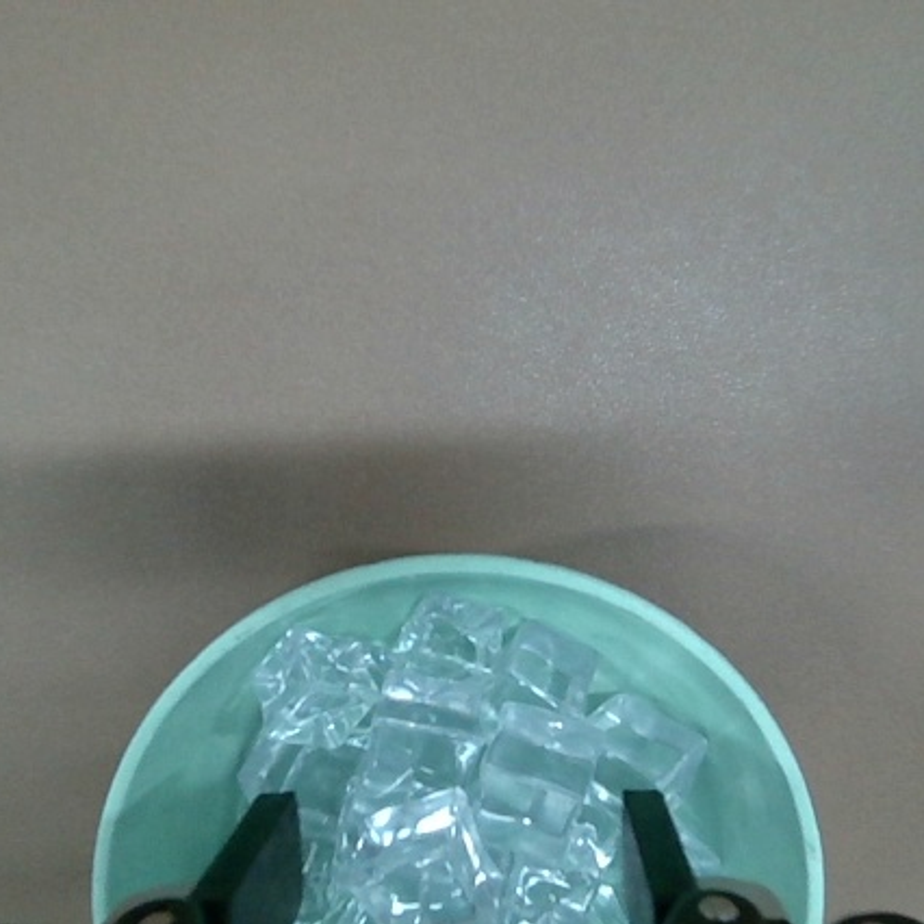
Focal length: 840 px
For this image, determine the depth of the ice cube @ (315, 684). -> About 17.6 centimetres.
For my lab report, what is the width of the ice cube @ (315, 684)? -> About 2.6 centimetres.
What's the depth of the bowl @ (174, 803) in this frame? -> About 16.9 centimetres.
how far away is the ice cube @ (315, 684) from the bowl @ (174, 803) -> About 3.6 centimetres.
